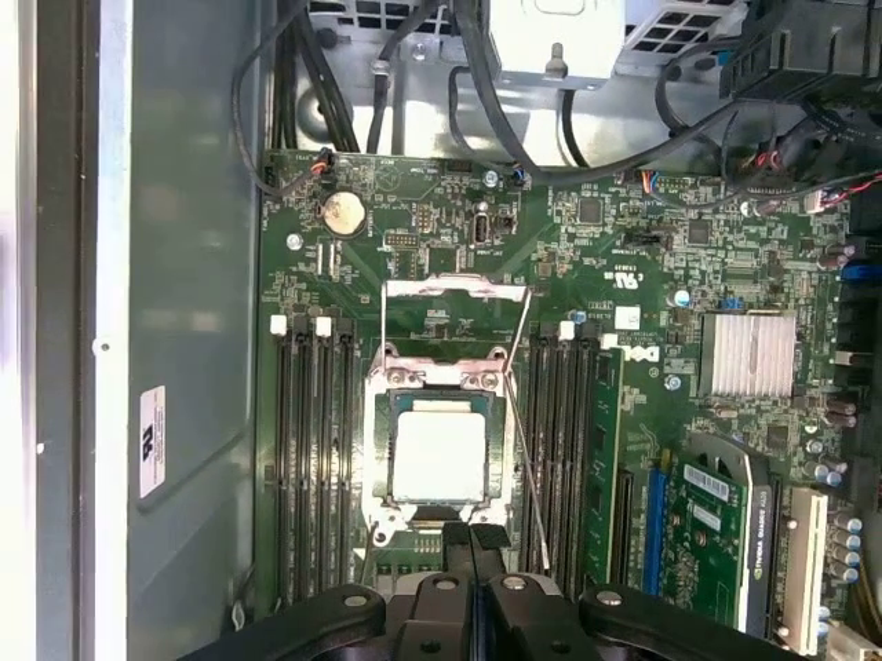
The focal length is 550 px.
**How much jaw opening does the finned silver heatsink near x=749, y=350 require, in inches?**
Just about 1.9 in.

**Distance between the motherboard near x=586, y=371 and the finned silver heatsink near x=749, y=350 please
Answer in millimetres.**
Roughly 86 mm.

